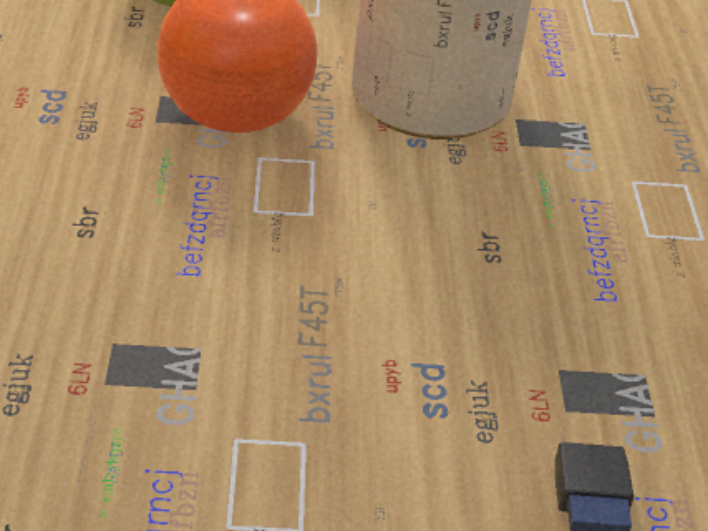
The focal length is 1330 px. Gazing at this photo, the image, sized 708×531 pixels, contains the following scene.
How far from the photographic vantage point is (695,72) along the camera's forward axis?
654 mm

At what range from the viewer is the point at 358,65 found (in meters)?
0.592

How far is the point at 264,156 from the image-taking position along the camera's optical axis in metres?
0.571

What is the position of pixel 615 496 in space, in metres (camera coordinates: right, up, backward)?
(0.084, -0.074, -0.429)

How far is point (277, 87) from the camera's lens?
0.549 meters

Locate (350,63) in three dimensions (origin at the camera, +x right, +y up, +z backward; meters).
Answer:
(-0.002, 0.096, -0.634)

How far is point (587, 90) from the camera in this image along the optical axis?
24.92 inches

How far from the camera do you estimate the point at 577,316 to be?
1.672 ft

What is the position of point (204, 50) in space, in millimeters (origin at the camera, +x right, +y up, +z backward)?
(-61, 87, -540)

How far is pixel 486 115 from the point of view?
58.7 centimetres

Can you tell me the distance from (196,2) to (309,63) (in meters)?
0.053

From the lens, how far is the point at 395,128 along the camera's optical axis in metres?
0.588

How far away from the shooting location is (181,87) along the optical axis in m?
0.552
